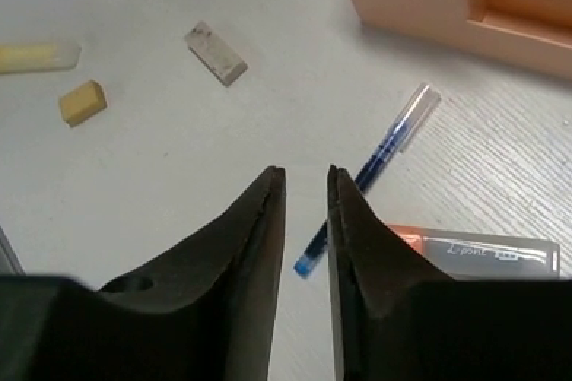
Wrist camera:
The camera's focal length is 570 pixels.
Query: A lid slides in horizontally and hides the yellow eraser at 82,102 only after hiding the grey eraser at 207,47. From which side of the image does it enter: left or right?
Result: Right
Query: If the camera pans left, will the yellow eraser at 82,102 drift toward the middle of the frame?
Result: Yes
